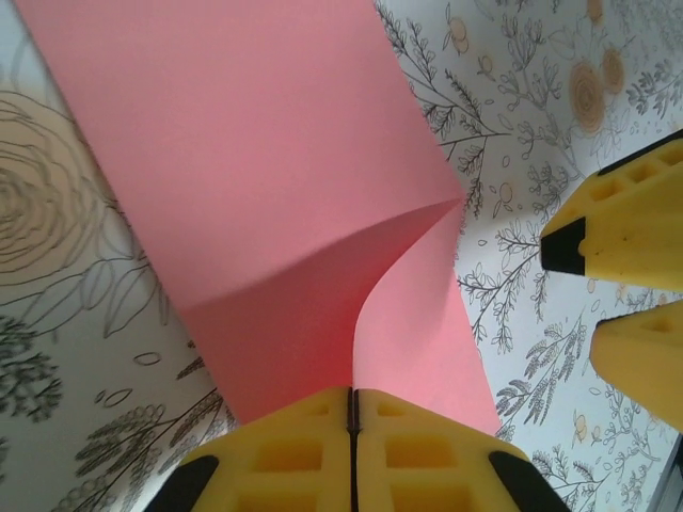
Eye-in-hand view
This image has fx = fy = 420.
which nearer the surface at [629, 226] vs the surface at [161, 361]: The surface at [161, 361].
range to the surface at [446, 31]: 16.1 cm.
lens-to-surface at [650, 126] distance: 27.7 cm.
